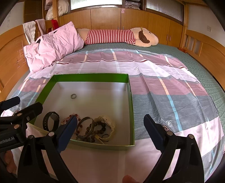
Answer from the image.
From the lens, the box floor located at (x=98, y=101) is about 10.9 in away.
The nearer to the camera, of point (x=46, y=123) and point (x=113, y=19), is point (x=46, y=123).
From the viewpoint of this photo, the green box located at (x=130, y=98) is 8.1 in away.
